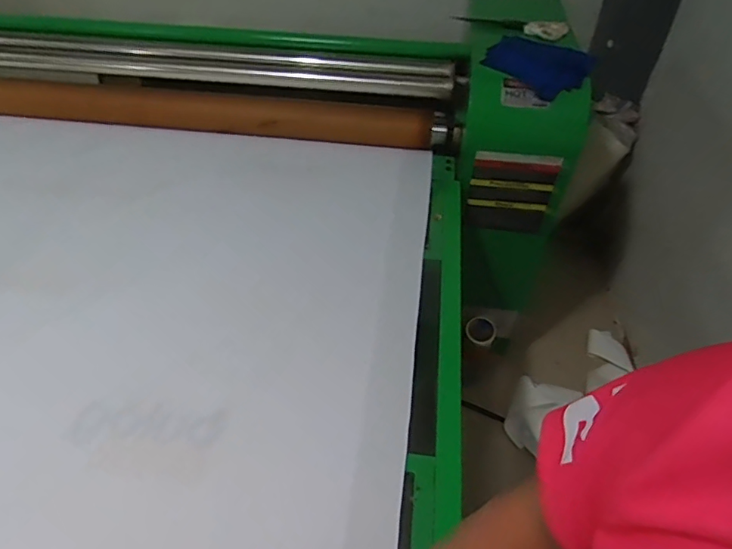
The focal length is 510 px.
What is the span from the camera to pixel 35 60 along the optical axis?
5.135 feet

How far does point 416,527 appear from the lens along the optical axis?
74.0 cm

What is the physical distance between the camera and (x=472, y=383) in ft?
5.66

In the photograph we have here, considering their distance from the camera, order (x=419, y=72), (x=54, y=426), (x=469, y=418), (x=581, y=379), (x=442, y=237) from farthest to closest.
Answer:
(x=581, y=379)
(x=469, y=418)
(x=419, y=72)
(x=442, y=237)
(x=54, y=426)

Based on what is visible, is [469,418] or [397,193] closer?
[397,193]

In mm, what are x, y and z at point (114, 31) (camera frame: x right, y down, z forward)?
(-743, -718, 1500)

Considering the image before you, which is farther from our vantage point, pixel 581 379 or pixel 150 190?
pixel 581 379

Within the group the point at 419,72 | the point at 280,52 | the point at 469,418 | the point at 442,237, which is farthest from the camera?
the point at 469,418

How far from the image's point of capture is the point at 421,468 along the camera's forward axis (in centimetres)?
78.1

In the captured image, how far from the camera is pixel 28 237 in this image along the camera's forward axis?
4.424 feet

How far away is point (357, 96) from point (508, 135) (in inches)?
17.44

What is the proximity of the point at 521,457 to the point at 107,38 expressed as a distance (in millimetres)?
1804

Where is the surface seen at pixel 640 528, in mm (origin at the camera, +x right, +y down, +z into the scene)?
(133, 123, 245)

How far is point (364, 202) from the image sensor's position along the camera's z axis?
47.97 inches

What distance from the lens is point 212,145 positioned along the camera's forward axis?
1.34 m

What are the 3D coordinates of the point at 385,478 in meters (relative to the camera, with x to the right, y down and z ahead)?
(0.034, 0.361, 0.898)

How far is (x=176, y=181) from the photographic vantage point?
1365mm

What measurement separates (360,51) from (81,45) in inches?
34.64

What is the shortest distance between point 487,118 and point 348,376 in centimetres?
67.5

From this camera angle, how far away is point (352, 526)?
2.826ft

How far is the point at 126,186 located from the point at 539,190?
3.593 ft

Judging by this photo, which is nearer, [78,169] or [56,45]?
[78,169]

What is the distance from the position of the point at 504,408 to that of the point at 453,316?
0.89 meters
